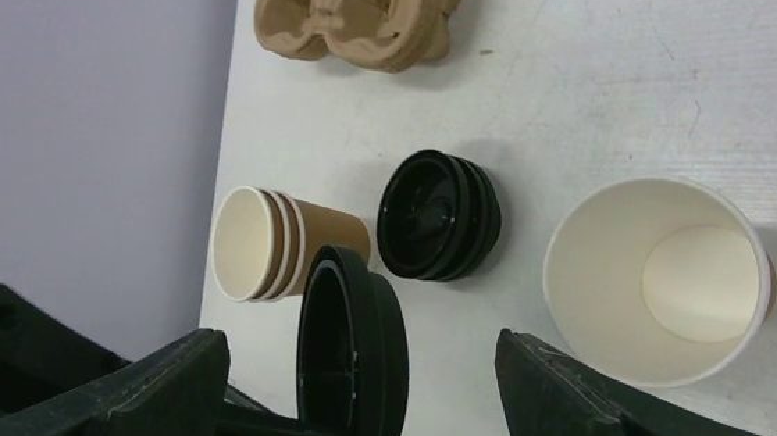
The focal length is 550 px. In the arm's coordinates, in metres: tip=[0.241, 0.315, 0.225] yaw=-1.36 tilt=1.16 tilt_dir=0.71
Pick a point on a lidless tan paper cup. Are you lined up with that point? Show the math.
Lidless tan paper cup: at (659, 272)
Spot straight below the gripper: (657, 301)
Error right in the picture ≈ 0.001 m
Error up in the picture ≈ 0.016 m
Picture right, in the arm's axes = (cos(yaw), sin(yaw)) = (cos(-1.36), sin(-1.36)) = (0.209, -0.978)
Picture up, in the arm's axes = (-sin(yaw), cos(yaw)) = (0.978, 0.209)
Move = error right × picture right + error up × picture up = 0.001 × (0.209, -0.978) + 0.016 × (0.978, 0.209) = (0.016, 0.002) m
New position = tip + move = (0.241, 0.315) + (0.016, 0.002) = (0.257, 0.317) m
Length of the move = √(0.016² + 0.002²) = 0.016 m
Lined up (within 0.02 m)? 0.016 < 0.02, so yes
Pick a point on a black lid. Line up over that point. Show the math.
Black lid: at (353, 375)
Spot straight below the gripper: (657, 301)
Error right in the picture ≈ -0.015 m
Error up in the picture ≈ -0.018 m
Picture right, in the arm's axes = (cos(yaw), sin(yaw)) = (cos(-1.36), sin(-1.36)) = (0.209, -0.978)
Picture up, in the arm's axes = (-sin(yaw), cos(yaw)) = (0.978, 0.209)
Move = error right × picture right + error up × picture up = -0.015 × (0.209, -0.978) + (-0.018) × (0.978, 0.209) = (-0.021, 0.011) m
New position = tip + move = (0.241, 0.315) + (-0.021, 0.011) = (0.220, 0.326) m
Length of the move = √((-0.021)² + 0.011²) = 0.024 m
Already lined up (within 0.02 m)? 0.024 ≥ 0.02, so no
